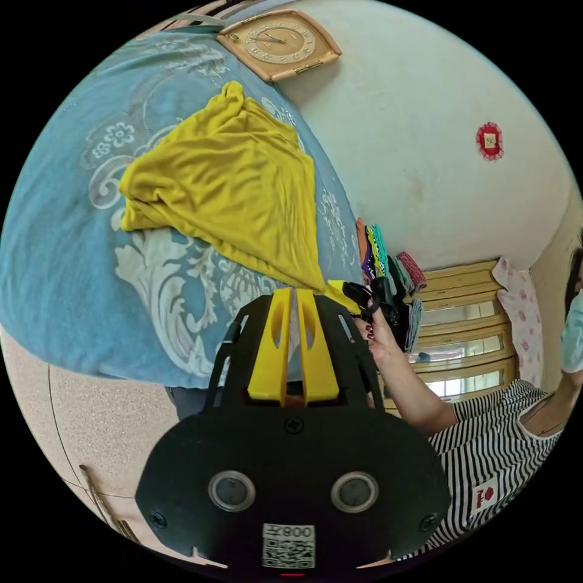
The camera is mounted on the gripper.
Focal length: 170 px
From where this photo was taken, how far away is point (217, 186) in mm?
187 mm
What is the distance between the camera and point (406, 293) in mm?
1638 mm
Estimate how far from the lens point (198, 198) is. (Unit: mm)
166 mm
